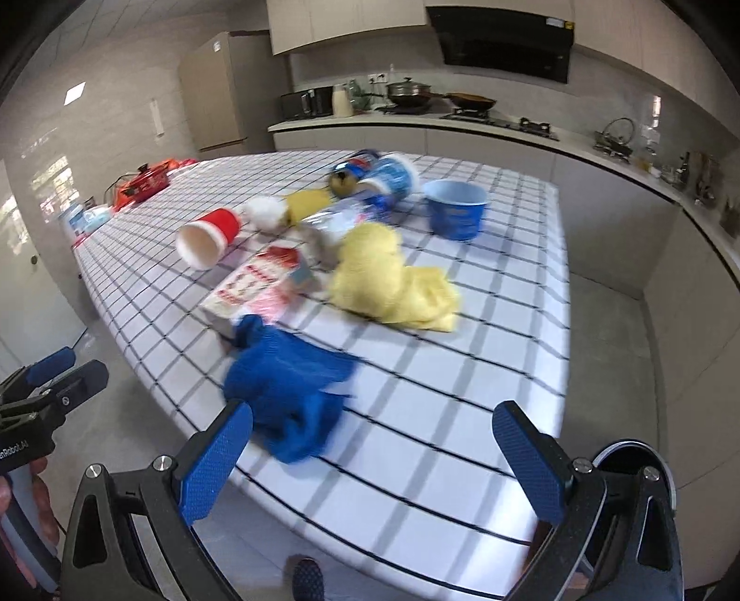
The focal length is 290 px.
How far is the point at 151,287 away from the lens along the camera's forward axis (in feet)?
1.028

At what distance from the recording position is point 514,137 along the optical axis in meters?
1.241

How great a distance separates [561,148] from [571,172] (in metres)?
0.142

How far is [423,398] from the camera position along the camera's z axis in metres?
0.182

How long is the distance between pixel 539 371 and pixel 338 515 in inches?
6.78

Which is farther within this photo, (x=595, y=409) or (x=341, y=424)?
(x=595, y=409)

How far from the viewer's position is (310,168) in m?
0.585

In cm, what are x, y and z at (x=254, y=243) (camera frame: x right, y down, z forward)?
(-15.3, -7.8, 35.5)

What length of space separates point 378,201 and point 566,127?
1996 mm

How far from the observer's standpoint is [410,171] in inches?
14.54

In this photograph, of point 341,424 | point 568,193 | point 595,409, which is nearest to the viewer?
point 341,424

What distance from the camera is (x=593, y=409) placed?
0.905 m

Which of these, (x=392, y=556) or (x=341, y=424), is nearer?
(x=392, y=556)

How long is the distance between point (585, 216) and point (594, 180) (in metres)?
0.231

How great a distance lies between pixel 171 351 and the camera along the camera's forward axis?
0.744 feet

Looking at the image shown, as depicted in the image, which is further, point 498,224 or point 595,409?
point 595,409

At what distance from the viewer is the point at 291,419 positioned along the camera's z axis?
149 millimetres

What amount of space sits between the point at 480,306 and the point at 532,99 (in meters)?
2.030

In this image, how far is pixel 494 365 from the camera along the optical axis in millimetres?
194

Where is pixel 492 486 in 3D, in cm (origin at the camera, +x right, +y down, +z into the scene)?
(7.3, 10.8, 13.2)

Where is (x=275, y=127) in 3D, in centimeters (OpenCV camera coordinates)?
(-74.4, -139.0, 190.4)

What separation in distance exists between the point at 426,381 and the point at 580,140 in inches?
81.82

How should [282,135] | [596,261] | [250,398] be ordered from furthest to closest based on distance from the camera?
[282,135] → [596,261] → [250,398]
